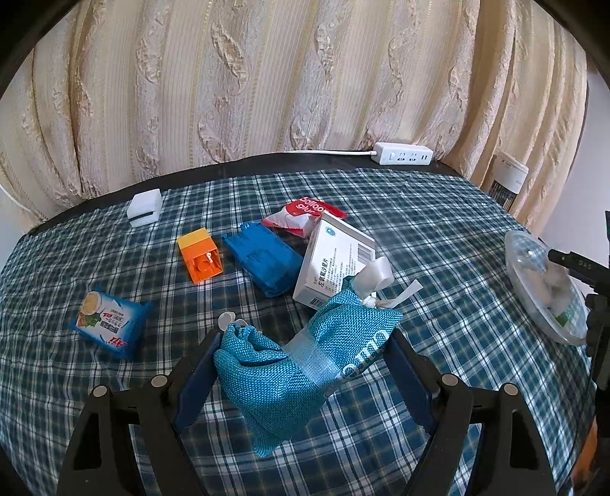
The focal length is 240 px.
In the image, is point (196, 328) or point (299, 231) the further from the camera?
point (299, 231)

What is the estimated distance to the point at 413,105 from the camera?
1.304ft

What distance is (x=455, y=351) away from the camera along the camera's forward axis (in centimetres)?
17.1

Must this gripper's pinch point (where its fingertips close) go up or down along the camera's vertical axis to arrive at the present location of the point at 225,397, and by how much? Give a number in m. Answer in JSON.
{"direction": "down", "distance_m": 0.054}

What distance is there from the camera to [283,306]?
19.6 centimetres

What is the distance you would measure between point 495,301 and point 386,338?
0.726 ft

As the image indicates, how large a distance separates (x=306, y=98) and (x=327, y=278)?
34.9 cm

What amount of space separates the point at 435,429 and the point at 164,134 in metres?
0.474

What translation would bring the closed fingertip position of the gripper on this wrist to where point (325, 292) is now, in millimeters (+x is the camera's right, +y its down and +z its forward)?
(14, -17, 40)

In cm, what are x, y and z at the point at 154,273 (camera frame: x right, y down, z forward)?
(-15.9, 0.6, 20.9)

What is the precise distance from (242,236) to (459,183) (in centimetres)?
52.9

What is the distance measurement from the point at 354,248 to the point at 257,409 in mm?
161

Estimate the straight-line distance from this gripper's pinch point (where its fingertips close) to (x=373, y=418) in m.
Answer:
0.083

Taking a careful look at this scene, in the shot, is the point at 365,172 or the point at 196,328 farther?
the point at 365,172

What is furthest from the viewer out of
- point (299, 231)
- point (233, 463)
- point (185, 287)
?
point (299, 231)

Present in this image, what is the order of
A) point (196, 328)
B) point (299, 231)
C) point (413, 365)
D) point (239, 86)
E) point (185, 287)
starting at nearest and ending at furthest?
point (413, 365)
point (196, 328)
point (185, 287)
point (299, 231)
point (239, 86)

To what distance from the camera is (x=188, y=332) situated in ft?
0.559

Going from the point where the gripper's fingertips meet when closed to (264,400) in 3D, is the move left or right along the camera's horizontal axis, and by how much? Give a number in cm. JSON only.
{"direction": "left", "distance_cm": 1.7}

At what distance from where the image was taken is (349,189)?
355 mm

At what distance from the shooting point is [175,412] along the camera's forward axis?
2.29 inches

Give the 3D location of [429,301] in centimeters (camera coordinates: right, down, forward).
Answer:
(12.2, 3.4, 20.9)

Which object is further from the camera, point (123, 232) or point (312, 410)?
point (123, 232)

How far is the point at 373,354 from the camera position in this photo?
0.322ft

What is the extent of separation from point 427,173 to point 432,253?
313 mm

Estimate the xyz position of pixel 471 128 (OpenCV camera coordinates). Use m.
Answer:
(0.440, -0.372, 0.428)

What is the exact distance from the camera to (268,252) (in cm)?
20.9

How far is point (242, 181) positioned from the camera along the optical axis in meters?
0.348
